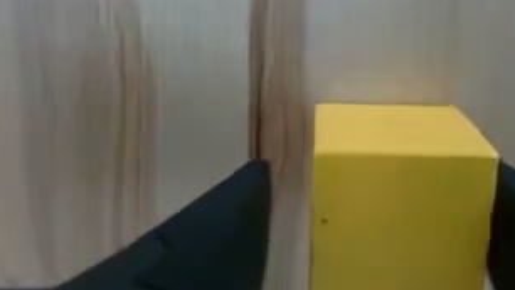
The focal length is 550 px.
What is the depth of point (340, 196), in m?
0.092
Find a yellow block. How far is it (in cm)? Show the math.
Location: (406, 161)
Edge pixels: (311, 205), (490, 209)
Apparent size = sqrt((490 - 311)^2 + (209 - 205)^2) = 179 px
True size: about 3.1 cm
Depth = focal length * true size / apparent size = 550 * 3.1 / 179 = 9.5 cm
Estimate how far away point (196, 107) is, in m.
0.119
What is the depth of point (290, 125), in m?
0.120
